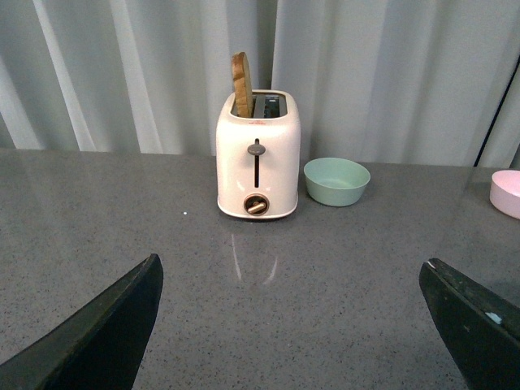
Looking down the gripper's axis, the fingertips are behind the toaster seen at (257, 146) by thirteen inches.
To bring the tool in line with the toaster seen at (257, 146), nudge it left.
